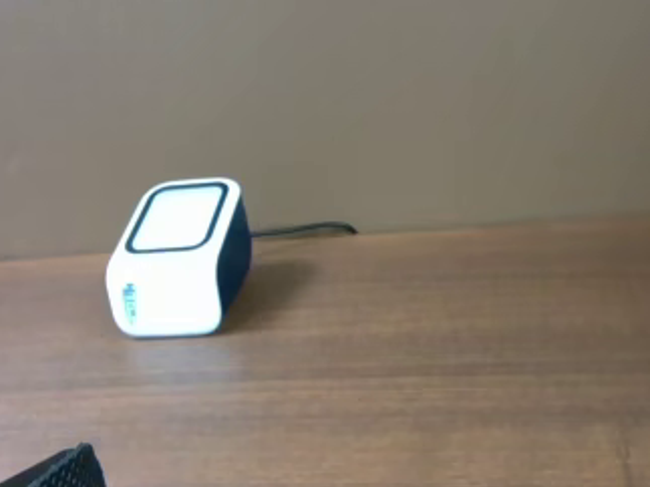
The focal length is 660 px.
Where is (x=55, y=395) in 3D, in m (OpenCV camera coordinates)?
(-0.185, 0.106, 0.484)

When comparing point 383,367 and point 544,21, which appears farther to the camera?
point 544,21

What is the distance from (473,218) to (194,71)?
0.294 meters

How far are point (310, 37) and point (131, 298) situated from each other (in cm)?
26.6

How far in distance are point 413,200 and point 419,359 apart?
224 millimetres

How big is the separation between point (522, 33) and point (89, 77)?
1.300 ft

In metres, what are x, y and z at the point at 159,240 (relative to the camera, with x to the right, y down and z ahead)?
(-0.126, -0.002, 0.533)

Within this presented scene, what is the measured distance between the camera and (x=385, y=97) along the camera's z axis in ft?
1.935

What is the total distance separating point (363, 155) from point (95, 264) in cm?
29.3

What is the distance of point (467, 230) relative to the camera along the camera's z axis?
619 mm

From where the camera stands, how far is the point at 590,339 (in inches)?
16.71

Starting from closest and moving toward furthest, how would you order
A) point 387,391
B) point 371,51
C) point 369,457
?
point 369,457, point 387,391, point 371,51

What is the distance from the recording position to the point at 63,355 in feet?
1.751

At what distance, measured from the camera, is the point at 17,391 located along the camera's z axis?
496 millimetres

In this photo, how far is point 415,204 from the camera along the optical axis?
2.070ft

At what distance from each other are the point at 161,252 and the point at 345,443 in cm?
22.2

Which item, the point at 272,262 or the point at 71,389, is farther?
the point at 272,262

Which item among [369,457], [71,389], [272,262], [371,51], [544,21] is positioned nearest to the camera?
[369,457]

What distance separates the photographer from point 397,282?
1.800 feet

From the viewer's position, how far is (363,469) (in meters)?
0.357

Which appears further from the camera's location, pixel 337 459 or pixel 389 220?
pixel 389 220

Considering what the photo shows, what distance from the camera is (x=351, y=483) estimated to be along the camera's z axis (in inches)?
13.74

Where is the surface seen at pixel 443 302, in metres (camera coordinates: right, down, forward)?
(0.094, 0.046, 0.504)
